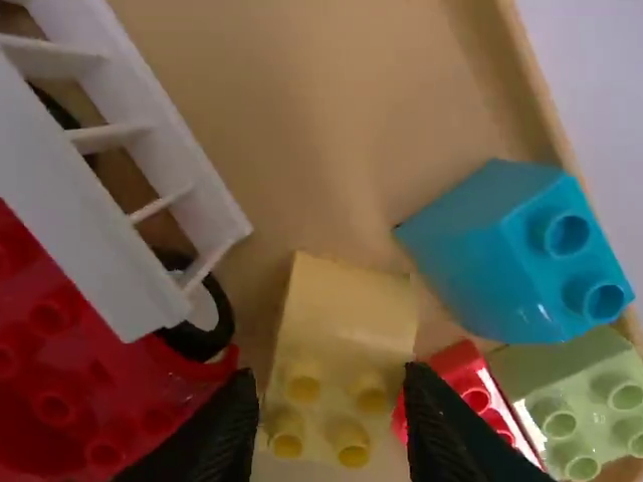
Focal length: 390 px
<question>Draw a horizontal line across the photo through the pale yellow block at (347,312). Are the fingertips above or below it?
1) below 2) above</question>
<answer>1</answer>
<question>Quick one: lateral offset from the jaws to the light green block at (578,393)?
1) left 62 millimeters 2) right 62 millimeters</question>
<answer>2</answer>
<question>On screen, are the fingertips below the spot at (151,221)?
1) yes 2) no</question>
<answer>1</answer>
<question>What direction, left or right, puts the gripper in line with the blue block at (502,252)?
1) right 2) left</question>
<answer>1</answer>
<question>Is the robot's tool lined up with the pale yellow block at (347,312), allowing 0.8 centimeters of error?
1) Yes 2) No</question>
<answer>2</answer>
